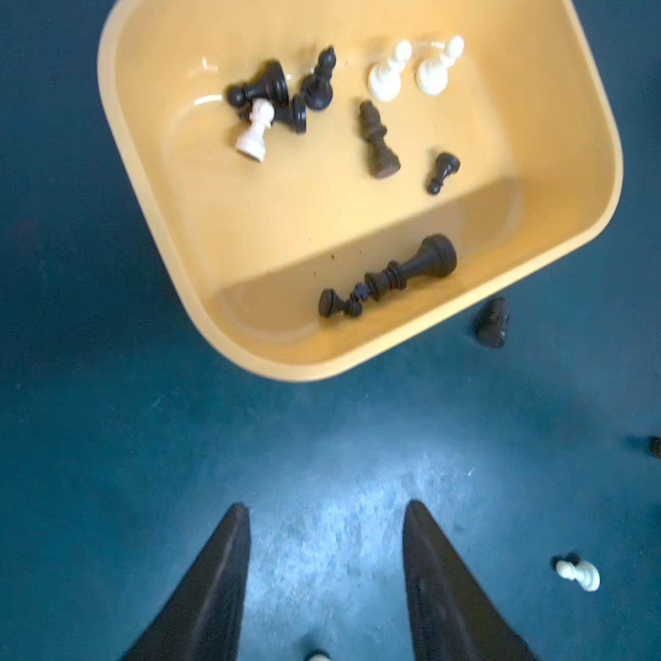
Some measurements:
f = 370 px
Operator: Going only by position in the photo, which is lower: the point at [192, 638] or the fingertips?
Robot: In the photo, the point at [192, 638] appears lower than the fingertips.
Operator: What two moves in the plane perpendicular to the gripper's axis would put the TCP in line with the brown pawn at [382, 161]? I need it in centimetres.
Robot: Shift 3.4 cm right and 6.9 cm up.
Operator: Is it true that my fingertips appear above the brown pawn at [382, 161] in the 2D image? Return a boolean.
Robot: False.
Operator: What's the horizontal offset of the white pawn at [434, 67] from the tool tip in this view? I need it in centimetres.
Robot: Should be 6.9 cm right.
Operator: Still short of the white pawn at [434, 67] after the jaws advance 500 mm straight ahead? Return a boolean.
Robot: False
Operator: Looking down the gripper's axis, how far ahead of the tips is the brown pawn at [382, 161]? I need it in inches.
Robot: 6.8 in more.
